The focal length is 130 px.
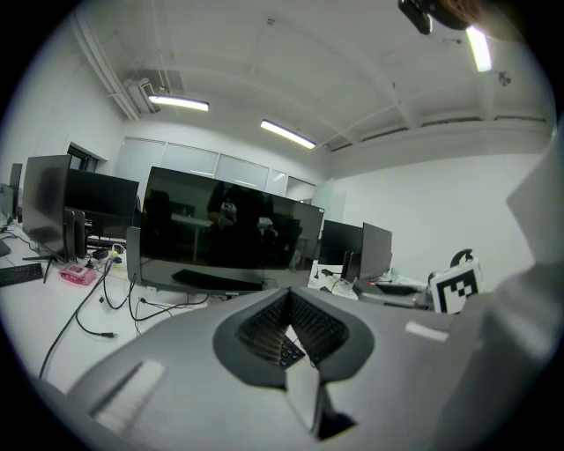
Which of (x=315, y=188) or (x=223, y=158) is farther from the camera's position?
(x=315, y=188)

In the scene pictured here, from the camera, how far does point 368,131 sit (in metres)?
2.40

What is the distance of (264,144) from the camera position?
282.4cm

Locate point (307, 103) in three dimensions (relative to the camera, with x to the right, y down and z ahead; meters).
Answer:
(0.465, -2.360, 2.041)

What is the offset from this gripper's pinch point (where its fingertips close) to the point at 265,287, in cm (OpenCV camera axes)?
(-7.1, 17.6, 33.9)

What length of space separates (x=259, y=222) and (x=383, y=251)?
1030 millimetres

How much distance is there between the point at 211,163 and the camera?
7.858 ft

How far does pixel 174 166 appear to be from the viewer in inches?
81.17

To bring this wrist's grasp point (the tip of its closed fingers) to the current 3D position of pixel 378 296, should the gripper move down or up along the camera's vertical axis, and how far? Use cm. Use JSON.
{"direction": "down", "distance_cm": 5.9}

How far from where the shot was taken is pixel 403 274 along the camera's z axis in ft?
5.33

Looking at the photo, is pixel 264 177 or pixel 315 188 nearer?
pixel 264 177

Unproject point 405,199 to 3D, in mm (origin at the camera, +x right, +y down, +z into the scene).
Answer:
(2086, -420, 1768)

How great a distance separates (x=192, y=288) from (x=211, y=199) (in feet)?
0.92

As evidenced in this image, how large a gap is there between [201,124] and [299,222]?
324.7 cm

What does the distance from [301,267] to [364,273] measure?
1.663ft

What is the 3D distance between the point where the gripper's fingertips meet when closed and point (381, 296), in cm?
16.4

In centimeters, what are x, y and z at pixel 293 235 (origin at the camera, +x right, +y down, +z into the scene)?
(3.5, 4.2, 47.4)

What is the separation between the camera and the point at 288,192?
3.35 metres

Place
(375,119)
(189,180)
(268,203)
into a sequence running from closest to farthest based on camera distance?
1. (189,180)
2. (268,203)
3. (375,119)

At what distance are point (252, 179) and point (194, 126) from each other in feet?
5.74

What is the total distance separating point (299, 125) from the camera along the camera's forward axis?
2767mm

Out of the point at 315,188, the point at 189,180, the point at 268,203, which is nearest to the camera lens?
the point at 189,180

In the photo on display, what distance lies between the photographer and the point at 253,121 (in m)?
2.62

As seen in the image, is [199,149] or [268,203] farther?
[199,149]

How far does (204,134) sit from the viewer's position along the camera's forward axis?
2.24m

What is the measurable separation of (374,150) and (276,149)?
228.5 cm

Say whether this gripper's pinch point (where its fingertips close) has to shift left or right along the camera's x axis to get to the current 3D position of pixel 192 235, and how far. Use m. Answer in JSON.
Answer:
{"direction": "left", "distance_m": 0.266}
